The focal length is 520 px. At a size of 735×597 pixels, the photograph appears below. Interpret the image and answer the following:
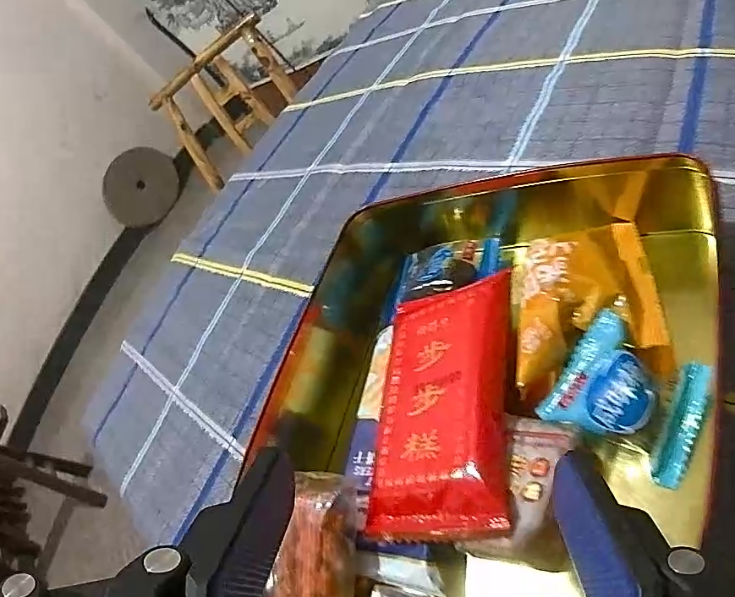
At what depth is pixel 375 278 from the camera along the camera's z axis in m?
0.276

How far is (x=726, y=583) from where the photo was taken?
60mm

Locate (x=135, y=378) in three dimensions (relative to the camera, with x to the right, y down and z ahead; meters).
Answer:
(-0.219, 0.072, 0.450)

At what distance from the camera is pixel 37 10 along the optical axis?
2246 mm

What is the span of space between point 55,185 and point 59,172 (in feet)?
0.252

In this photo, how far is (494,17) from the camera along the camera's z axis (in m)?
0.431

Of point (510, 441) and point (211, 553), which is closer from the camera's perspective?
point (211, 553)

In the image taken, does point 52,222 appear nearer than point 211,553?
No

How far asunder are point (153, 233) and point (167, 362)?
9.169ft

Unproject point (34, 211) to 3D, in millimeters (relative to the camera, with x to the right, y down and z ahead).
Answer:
(-1942, -515, 2544)

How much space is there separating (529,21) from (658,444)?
14.80 inches

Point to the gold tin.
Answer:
[707, 257]

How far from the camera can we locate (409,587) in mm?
179

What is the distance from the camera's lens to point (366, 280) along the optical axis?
0.272 m

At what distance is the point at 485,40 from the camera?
0.411 meters

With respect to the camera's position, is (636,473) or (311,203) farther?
(311,203)

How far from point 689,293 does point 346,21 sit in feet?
5.423

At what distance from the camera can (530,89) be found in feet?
1.078
